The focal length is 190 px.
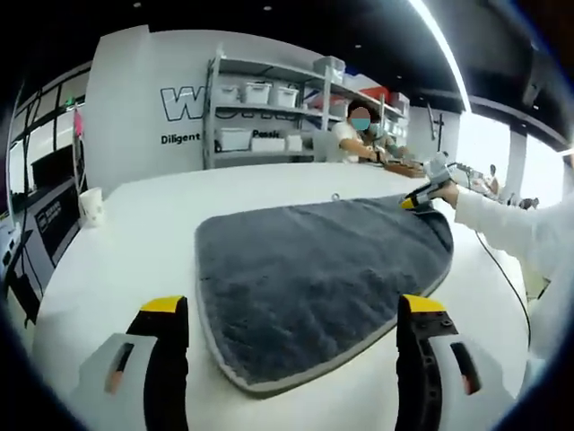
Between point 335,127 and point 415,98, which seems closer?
point 335,127

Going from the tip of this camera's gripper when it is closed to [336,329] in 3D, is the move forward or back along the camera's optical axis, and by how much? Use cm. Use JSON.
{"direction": "forward", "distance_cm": 3.1}

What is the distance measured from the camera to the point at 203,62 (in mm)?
1693

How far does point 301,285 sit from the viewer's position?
21.0 centimetres

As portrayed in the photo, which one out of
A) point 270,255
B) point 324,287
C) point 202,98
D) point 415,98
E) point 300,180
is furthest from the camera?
point 415,98

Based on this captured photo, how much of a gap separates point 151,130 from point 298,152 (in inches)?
77.24

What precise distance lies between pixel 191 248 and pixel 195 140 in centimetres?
236.9

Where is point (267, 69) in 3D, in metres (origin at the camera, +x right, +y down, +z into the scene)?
(-0.288, -1.850, 1.890)

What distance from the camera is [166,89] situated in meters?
1.600

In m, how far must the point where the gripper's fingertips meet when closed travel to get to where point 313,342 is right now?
0.070

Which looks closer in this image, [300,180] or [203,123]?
[300,180]

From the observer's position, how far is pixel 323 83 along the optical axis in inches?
94.60

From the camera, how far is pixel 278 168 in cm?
91.9

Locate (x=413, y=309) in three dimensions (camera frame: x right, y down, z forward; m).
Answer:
(0.069, 0.052, 0.080)

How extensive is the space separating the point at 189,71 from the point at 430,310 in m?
2.831

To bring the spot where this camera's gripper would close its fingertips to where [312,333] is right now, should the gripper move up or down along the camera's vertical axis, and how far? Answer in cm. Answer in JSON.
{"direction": "down", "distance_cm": 5.9}

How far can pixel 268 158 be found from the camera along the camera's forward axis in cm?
277.7

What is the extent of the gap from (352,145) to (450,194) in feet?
3.762

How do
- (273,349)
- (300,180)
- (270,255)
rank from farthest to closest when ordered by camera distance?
(300,180) → (270,255) → (273,349)

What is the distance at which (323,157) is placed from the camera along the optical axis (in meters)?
1.744

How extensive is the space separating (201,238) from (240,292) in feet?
0.453

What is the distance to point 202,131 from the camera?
2.122 metres

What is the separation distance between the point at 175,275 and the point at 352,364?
231mm

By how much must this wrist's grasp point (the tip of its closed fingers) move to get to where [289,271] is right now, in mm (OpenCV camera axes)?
(1, 19, 105)

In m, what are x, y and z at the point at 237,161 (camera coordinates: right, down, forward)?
(-0.735, -0.750, 2.495)

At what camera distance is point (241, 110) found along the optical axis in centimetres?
231.2

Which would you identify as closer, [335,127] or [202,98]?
[335,127]
